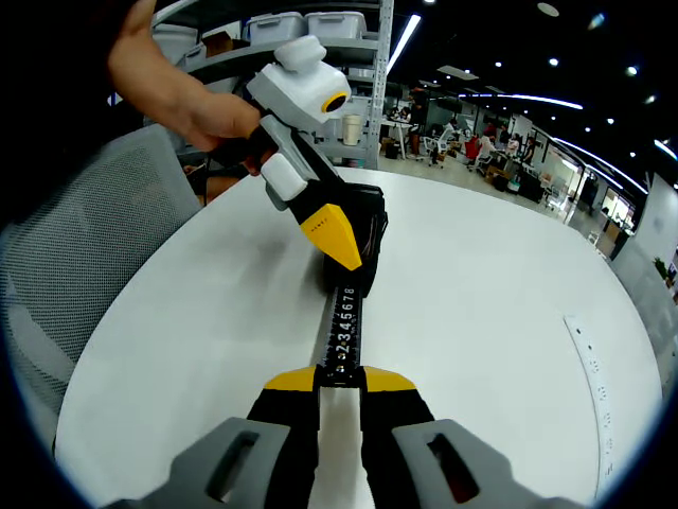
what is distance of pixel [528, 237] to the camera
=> About 359 mm
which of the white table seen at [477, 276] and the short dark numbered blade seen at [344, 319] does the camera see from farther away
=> The white table
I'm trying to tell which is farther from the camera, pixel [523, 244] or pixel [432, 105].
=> Pixel [432, 105]
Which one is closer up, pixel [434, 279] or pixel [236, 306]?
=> Pixel [236, 306]
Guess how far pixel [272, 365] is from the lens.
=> About 147 mm
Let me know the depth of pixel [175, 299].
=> About 178 mm
